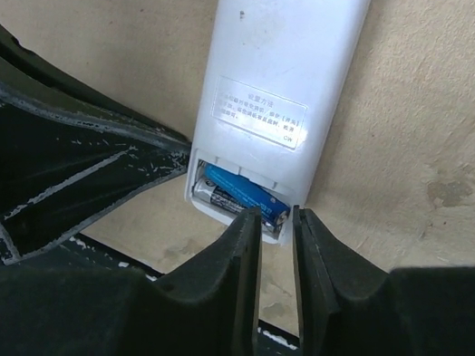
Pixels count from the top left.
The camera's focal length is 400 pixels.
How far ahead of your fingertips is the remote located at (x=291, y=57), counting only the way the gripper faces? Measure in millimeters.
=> Roughly 37 millimeters
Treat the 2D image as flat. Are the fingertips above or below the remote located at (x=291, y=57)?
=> Below
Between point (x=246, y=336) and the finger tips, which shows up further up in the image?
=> The finger tips
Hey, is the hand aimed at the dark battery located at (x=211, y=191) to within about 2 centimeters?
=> No
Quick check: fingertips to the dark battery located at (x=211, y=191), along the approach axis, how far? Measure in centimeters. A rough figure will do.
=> Roughly 2 centimeters
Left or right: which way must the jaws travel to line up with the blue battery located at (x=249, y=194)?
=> Left
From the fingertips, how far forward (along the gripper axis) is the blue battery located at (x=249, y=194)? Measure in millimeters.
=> Roughly 15 millimeters
